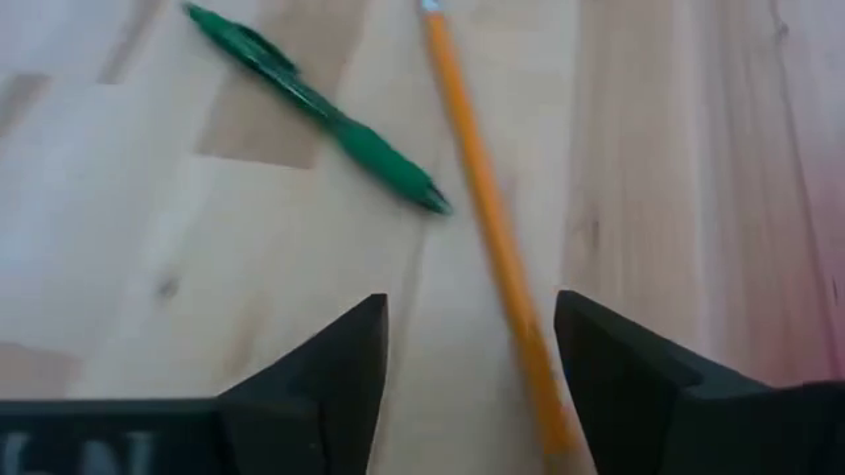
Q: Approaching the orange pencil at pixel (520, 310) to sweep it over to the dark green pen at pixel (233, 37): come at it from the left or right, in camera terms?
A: right
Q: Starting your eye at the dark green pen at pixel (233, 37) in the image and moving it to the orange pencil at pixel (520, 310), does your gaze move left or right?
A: right
